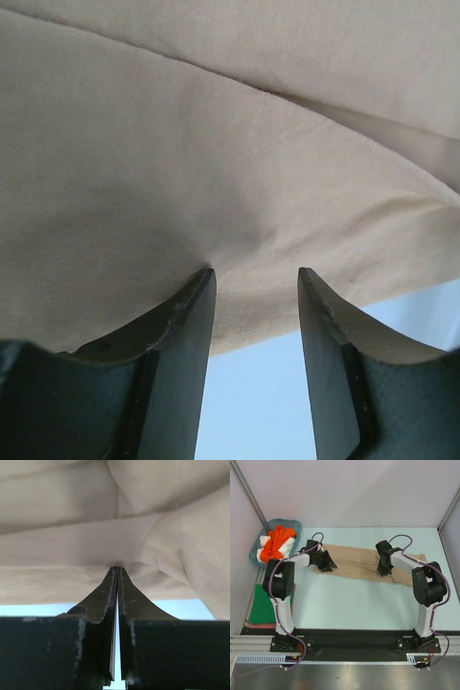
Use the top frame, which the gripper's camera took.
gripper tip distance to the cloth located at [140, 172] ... 2.4in
